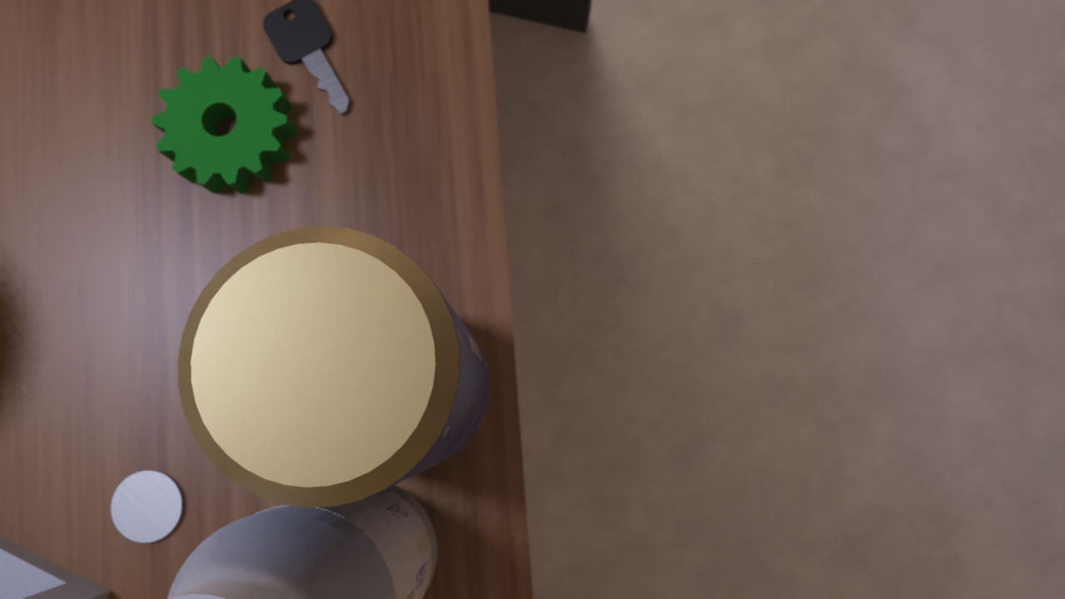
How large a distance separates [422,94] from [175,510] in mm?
161

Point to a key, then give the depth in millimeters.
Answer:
(305, 45), 311 millimeters

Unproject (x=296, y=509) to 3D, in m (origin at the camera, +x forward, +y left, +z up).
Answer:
(0.198, 0.052, -0.046)

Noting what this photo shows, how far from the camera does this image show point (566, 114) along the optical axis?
1148 millimetres

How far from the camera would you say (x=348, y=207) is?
30.6 centimetres

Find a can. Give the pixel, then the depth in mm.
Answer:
[328, 368], 165 mm

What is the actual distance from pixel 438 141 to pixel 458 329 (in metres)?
0.141

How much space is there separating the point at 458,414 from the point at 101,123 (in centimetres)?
19.9

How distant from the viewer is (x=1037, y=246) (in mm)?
1126

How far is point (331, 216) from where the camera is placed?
306mm

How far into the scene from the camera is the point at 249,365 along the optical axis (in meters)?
0.165

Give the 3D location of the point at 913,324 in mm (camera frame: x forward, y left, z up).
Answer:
(1113, -472, -30)

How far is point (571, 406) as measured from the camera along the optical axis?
3.608 feet

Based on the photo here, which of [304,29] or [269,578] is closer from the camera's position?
[269,578]

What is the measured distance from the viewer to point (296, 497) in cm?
16.4

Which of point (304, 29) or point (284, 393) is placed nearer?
point (284, 393)

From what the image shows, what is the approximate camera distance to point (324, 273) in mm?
168

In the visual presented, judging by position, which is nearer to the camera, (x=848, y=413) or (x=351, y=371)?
(x=351, y=371)

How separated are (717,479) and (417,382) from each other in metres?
0.977
